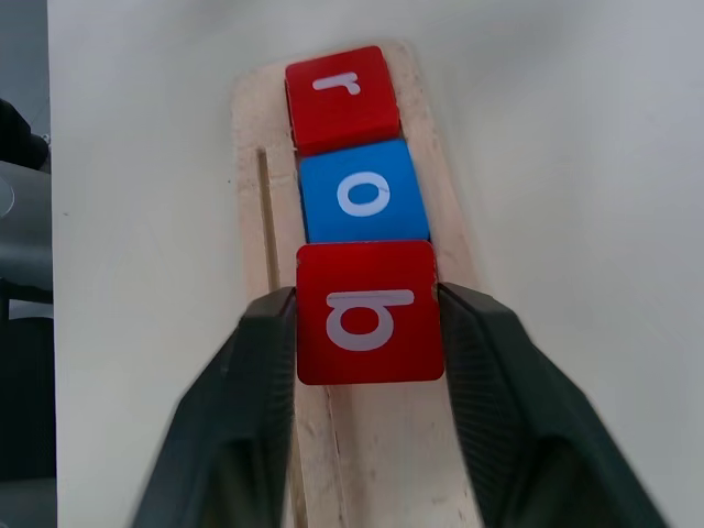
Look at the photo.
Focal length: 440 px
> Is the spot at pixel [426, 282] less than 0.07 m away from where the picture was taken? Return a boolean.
False
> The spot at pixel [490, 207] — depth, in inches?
The camera is 5.2 in from the spot at pixel [490, 207].
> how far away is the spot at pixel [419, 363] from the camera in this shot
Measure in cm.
Somewhere near 9.3 cm.
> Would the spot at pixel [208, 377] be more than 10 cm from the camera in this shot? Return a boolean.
False
